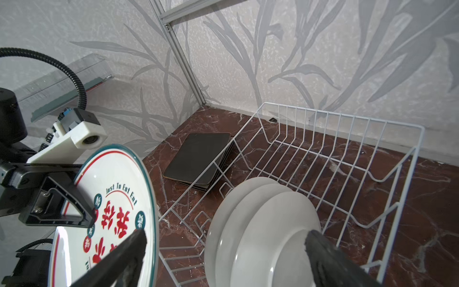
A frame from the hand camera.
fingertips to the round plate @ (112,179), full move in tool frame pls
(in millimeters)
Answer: 124mm to the left, 28mm down, 86mm forward
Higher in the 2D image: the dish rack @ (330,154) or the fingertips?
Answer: the dish rack @ (330,154)
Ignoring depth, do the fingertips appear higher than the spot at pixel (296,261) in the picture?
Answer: yes
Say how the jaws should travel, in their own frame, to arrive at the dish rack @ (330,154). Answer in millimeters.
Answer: 292mm to the right, 130mm down, 310mm forward
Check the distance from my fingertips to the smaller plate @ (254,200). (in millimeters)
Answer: about 149mm
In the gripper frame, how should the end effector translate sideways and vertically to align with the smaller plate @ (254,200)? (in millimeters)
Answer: 47mm to the right, 85mm down
